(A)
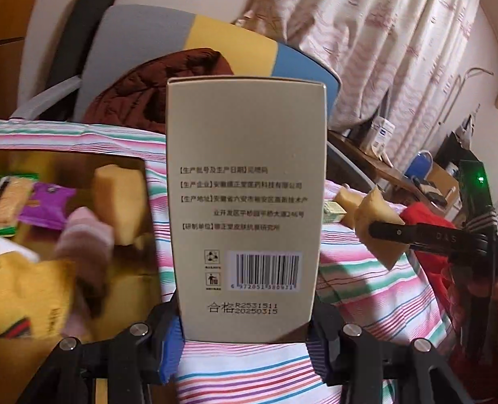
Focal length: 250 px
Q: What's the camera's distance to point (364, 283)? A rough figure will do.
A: Approx. 324 mm
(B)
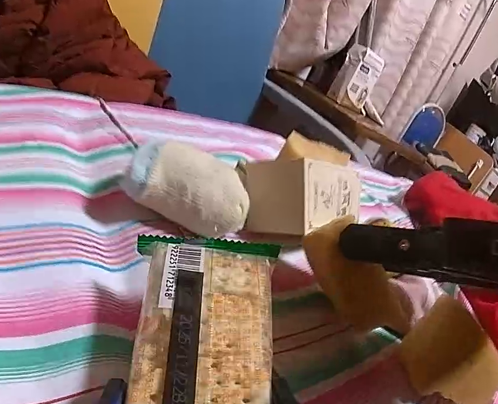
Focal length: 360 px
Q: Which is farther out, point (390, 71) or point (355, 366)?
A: Point (390, 71)
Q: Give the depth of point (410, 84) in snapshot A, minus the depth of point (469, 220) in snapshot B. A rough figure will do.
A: 1085 mm
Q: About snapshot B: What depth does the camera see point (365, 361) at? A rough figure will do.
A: Approx. 201 mm
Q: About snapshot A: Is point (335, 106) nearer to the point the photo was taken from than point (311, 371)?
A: No
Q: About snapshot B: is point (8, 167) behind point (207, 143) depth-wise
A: No
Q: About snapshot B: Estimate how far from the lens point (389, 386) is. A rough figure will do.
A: Approx. 190 mm
